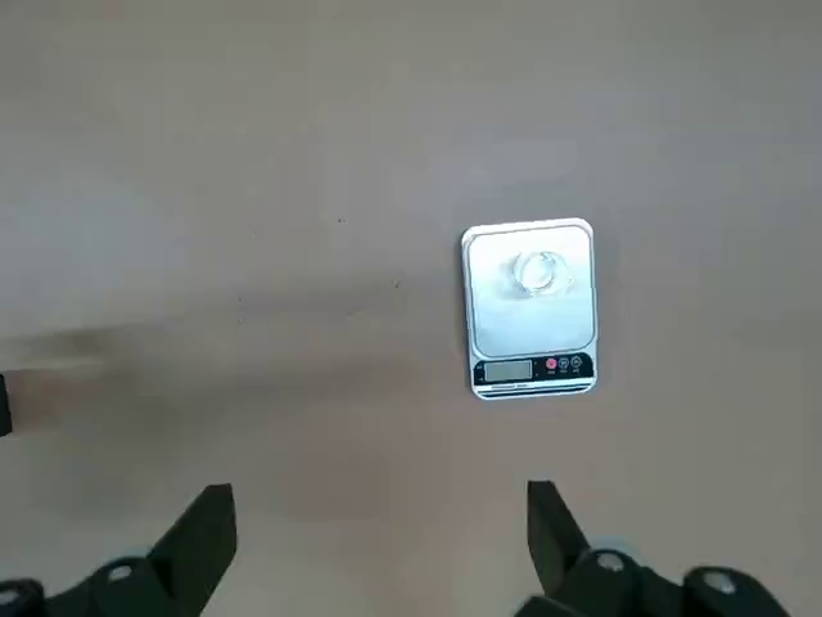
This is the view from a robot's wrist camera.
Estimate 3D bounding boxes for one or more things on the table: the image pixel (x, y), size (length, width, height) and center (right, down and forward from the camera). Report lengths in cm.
silver digital scale: [531, 293]; [20.2, 14.6, 3.5]; [13.7, 0.4, 57.1] cm

